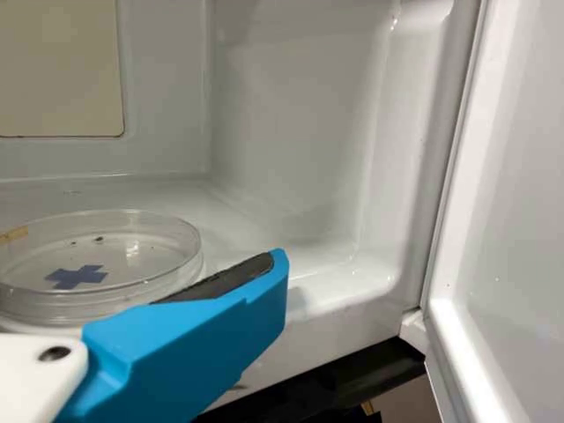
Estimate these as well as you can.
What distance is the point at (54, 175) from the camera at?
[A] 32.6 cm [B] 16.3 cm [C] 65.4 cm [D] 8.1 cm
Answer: [A] 32.6 cm
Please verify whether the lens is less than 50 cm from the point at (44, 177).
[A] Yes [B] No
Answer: [A] Yes
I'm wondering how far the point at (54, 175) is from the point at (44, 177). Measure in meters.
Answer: 0.007 m
